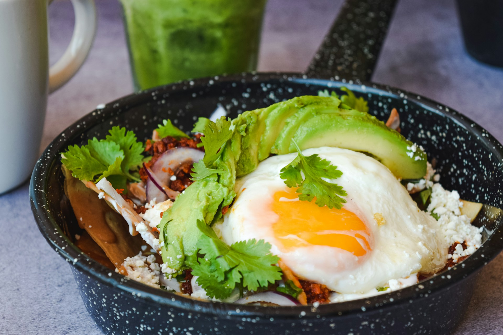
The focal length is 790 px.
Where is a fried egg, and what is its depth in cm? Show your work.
Location: (338, 233)
Endpoints: (234, 203), (447, 247)
Apparent span = sqrt((447 - 234)^2 + (247 - 203)^2) = 217 px
Physical span ≈ 8.6 cm
Distance from the camera = focal length * physical span / apparent span = 790 * 8.6 / 217 = 31.3 cm
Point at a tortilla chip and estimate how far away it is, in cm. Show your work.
Location: (101, 222)
Endpoints: (62, 167), (130, 256)
Apparent span = sqrt((130 - 62)^2 + (256 - 167)^2) = 112 px
Physical span ≈ 4.9 cm
Distance from the camera = focal length * physical span / apparent span = 790 * 4.9 / 112 = 34.6 cm
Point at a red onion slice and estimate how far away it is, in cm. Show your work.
Location: (269, 299)
Endpoints: (234, 301), (298, 302)
Apparent span = sqrt((298 - 234)^2 + (302 - 301)^2) = 64 px
Physical span ≈ 2.5 cm
Distance from the camera = focal length * physical span / apparent span = 790 * 2.5 / 64 = 30.9 cm
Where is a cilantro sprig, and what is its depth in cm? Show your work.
Location: (233, 264)
Endpoints: (197, 259), (280, 271)
Apparent span = sqrt((280 - 197)^2 + (271 - 259)^2) = 84 px
Physical span ≈ 3.1 cm
Distance from the camera = focal length * physical span / apparent span = 790 * 3.1 / 84 = 29.2 cm
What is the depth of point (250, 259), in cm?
29.5
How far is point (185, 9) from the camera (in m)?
0.443
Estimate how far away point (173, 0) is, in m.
0.440
